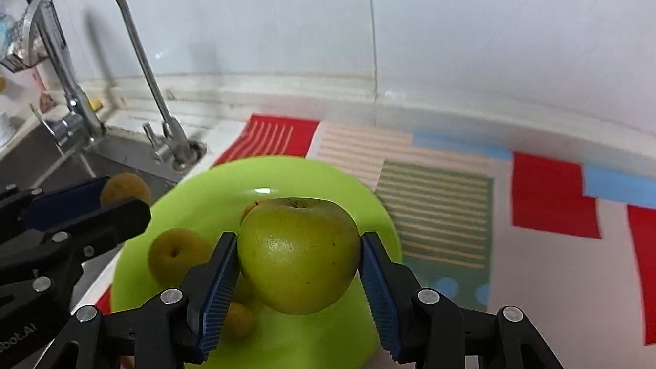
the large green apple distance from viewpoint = 0.10 metres
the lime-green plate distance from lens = 0.15 metres
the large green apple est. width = 0.05 metres
